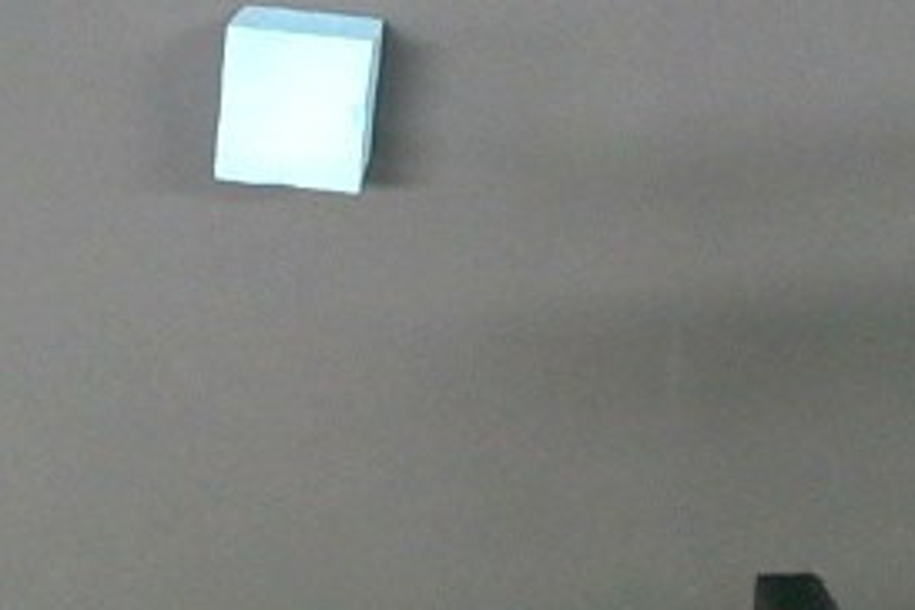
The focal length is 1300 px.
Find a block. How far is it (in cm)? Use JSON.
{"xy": [299, 72], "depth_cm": 50.9}
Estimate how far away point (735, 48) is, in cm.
56.1
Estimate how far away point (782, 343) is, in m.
0.592
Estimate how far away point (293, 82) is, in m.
0.510
